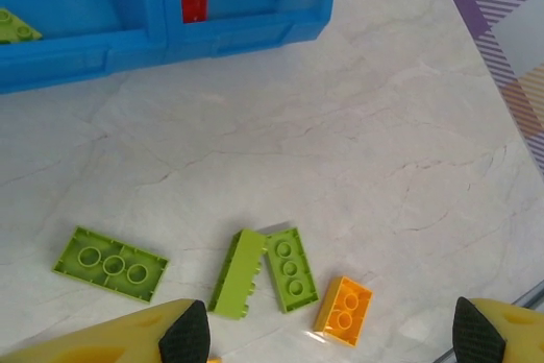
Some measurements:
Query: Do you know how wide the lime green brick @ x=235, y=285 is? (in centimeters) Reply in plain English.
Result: The lime green brick @ x=235, y=285 measures 2.4 centimeters across.
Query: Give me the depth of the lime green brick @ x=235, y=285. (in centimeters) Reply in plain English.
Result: From the viewpoint of this photo, the lime green brick @ x=235, y=285 is 29.1 centimeters away.
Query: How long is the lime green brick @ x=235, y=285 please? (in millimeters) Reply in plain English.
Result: In real life, the lime green brick @ x=235, y=285 is about 62 millimeters long.
